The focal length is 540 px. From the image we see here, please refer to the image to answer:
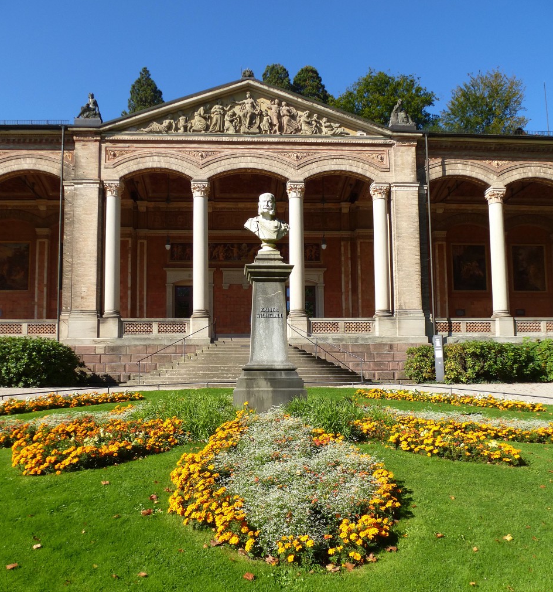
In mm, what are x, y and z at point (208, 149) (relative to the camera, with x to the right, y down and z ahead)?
(-3022, -6526, 24297)

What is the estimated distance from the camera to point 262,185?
101 ft

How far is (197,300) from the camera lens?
23.4 metres

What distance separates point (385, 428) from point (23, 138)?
2218 centimetres

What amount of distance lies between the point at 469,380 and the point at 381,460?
13440 millimetres

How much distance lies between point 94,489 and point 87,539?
4.05 feet

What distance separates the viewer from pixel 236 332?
30137 millimetres

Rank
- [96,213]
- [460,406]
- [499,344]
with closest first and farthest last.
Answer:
1. [460,406]
2. [499,344]
3. [96,213]

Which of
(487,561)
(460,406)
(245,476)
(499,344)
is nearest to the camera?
(487,561)

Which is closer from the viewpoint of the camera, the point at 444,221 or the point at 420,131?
the point at 420,131

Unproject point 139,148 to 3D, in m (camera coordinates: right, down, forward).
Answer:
(-6.05, -6.55, 24.08)

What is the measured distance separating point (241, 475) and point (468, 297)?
28.0m

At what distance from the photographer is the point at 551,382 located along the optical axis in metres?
19.6

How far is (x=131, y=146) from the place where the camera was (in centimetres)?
2400

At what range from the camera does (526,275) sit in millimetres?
31995

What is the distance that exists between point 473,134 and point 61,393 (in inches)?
818

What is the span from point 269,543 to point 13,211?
95.2 ft

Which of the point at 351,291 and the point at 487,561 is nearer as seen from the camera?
the point at 487,561

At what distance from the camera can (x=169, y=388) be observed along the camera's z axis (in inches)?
649

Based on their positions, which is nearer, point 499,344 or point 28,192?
point 499,344

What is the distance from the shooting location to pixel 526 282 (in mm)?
31901

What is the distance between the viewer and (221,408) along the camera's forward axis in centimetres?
974

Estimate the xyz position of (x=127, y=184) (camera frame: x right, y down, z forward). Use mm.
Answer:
(-7691, -5726, 28063)
